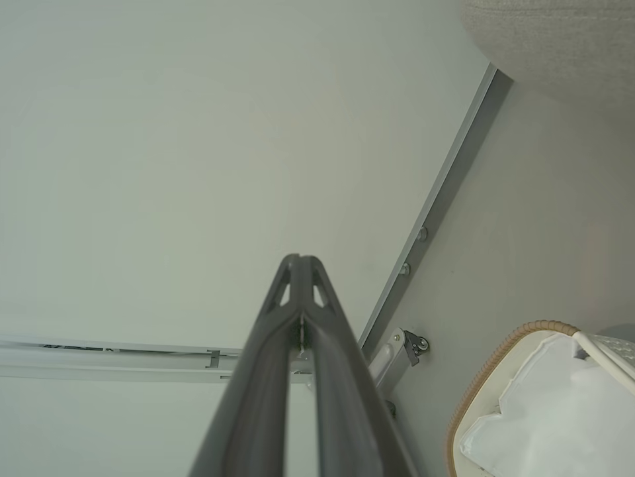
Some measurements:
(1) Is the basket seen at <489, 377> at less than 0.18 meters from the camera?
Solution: Nope
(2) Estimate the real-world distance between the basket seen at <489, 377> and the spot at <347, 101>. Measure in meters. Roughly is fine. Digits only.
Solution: 0.47
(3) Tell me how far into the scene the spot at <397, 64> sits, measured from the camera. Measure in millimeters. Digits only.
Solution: 554
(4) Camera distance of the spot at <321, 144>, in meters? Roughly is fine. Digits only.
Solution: 0.61
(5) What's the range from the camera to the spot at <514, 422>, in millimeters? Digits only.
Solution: 445
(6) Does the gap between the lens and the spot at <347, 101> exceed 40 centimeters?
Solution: Yep
